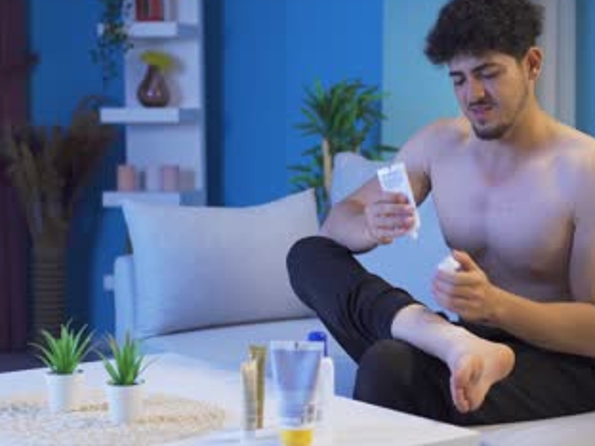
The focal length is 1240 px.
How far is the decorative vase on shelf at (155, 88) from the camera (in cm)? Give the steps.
Edge pixels: (153, 64), (153, 107)
Real size ≈ 17.4 cm
Apparent size = 107 - 64 = 43 px
Distance from the camera = focal length · real size / apparent size = 1240 · 17.4 / 43 = 501.8 cm
